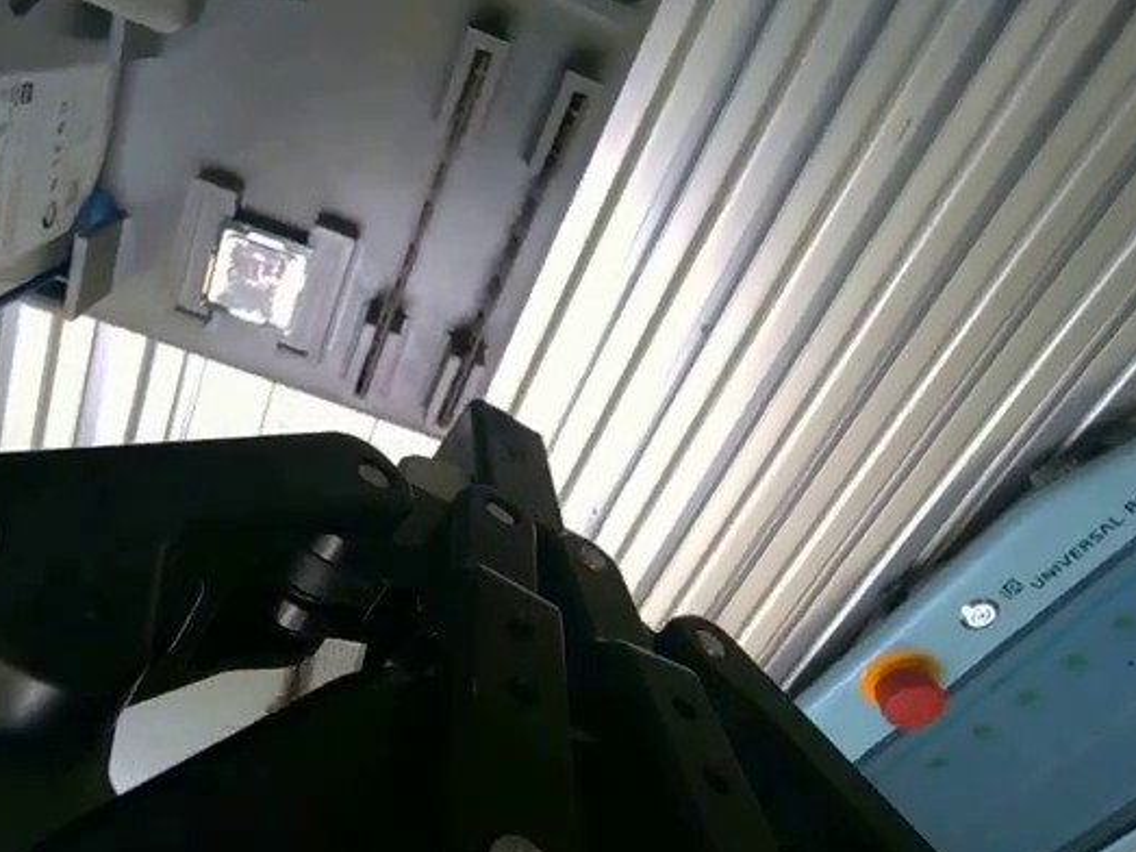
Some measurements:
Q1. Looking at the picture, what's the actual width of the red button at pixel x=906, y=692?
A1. 29 millimeters

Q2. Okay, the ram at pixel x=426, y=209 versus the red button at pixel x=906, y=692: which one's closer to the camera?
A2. The ram

